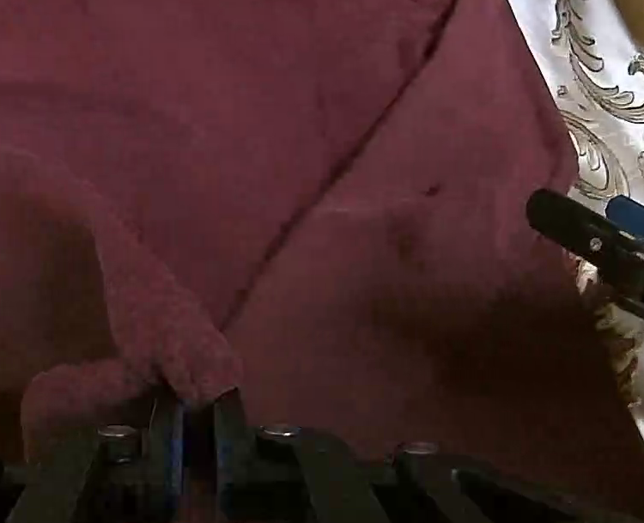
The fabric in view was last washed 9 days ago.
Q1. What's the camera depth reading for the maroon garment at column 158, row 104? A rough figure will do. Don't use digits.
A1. Thirty-two centimetres

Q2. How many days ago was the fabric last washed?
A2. 9 days

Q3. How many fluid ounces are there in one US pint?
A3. 16 fluid ounces

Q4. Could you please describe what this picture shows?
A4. A robotic gripper is pinching a fold of maroon fabric that lies on a pale surface with an ornate scroll pattern, while another dark tool reaches in from the right.

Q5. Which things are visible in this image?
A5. A maroon cloth, a dark gripper, a black and blue object at the right edge, and a white surface with a scroll pattern are visible.

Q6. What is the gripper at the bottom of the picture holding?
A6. A fold of cloth

